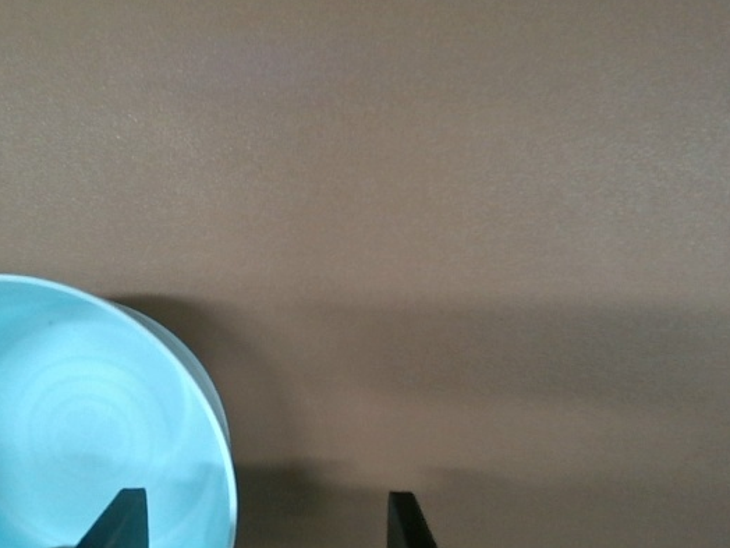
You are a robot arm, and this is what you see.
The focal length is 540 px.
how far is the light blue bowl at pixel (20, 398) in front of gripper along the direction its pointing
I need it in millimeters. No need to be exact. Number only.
22
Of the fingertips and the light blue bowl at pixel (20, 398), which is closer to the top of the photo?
the light blue bowl at pixel (20, 398)
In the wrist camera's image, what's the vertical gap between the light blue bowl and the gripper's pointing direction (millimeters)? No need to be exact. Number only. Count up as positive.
30
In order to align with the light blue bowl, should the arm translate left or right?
left
